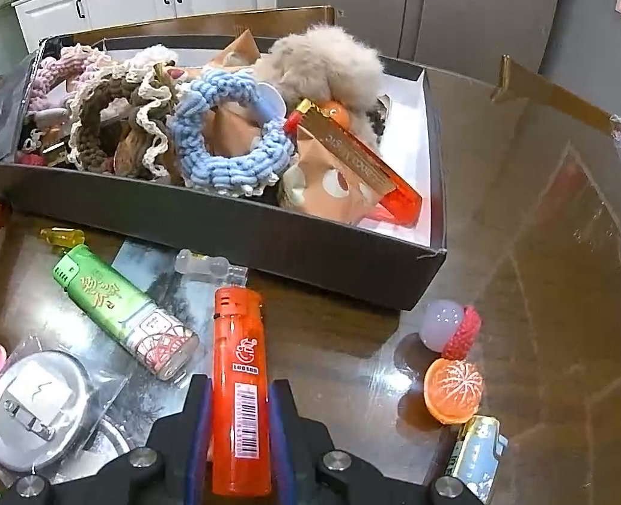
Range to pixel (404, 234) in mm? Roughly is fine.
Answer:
Looks like 189 millimetres.
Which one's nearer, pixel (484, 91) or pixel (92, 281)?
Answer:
It looks like pixel (92, 281) is nearer.
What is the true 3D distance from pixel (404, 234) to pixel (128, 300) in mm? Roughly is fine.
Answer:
They're about 137 millimetres apart.
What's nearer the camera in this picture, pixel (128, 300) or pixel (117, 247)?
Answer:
Pixel (128, 300) sits closer.
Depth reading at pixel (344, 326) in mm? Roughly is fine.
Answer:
About 159 millimetres.
